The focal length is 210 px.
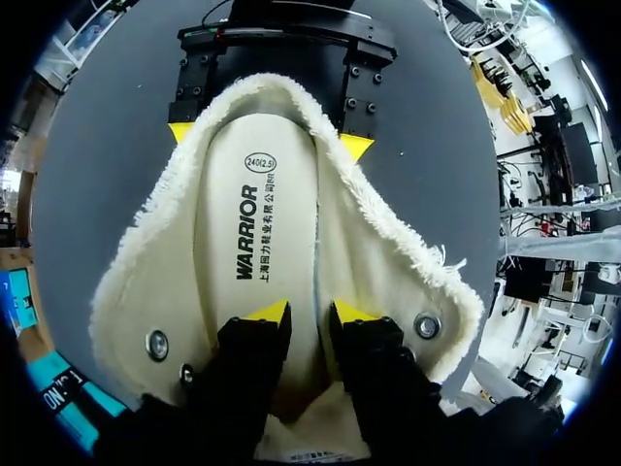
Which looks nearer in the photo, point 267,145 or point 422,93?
point 267,145

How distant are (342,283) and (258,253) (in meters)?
0.05

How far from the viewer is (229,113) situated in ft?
0.29

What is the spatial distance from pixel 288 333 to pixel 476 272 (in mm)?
202

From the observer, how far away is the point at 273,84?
8.8 centimetres

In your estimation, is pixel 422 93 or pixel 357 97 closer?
pixel 357 97

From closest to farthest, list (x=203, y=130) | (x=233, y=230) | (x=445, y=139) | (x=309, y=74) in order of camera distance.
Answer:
(x=203, y=130) < (x=233, y=230) < (x=309, y=74) < (x=445, y=139)

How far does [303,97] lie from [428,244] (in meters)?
0.14

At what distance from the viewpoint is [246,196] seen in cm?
10.7

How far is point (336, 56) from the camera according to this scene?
139 mm

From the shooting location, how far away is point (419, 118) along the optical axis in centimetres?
15.2

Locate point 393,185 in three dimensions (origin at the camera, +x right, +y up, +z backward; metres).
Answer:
(0.062, 0.032, -0.146)

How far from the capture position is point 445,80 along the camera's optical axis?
16.3 cm

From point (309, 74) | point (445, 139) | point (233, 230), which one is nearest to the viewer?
point (233, 230)

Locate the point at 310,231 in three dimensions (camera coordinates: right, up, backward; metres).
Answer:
(-0.001, -0.002, -0.112)

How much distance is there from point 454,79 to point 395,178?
204mm

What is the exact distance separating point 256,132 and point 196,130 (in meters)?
0.04

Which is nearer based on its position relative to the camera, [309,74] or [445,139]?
[309,74]

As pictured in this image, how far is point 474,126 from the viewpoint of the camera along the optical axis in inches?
6.64

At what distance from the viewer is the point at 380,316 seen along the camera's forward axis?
0.281ft

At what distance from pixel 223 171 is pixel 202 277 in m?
0.06

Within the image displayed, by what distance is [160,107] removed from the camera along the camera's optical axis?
4.54 inches

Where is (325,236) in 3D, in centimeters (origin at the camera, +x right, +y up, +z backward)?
(0.7, -0.4, -10.6)
